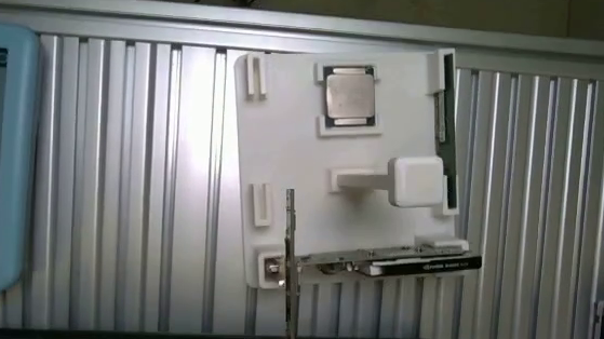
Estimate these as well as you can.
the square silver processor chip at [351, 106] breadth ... 4.2 centimeters
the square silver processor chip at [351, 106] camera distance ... 37.0 centimeters
